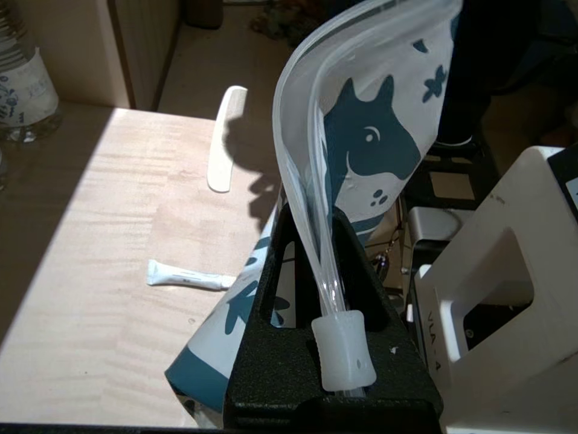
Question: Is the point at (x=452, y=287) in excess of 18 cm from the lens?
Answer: Yes.

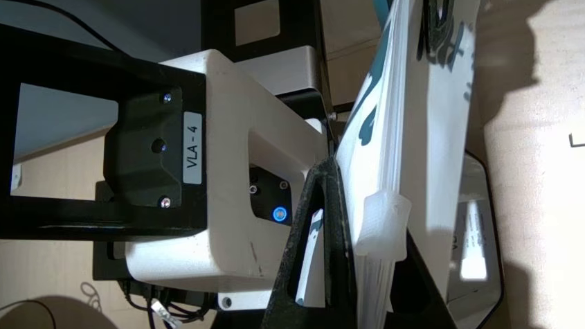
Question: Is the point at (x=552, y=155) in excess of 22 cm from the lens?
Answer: Yes.

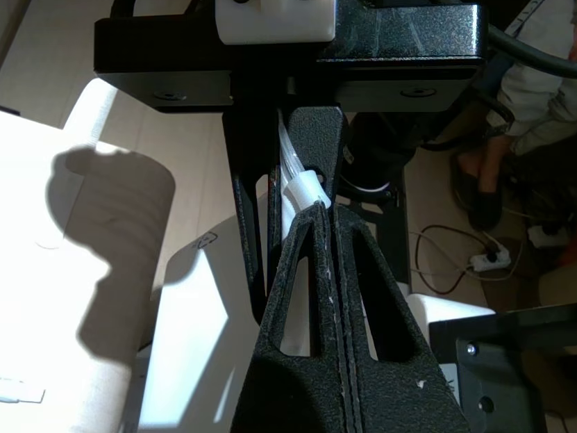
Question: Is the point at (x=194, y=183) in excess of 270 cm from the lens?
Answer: No.

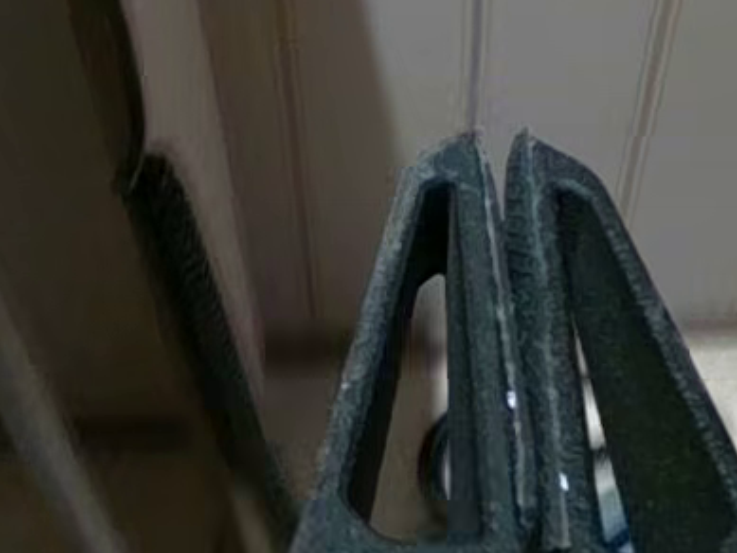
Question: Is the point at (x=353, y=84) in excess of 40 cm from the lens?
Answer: Yes.

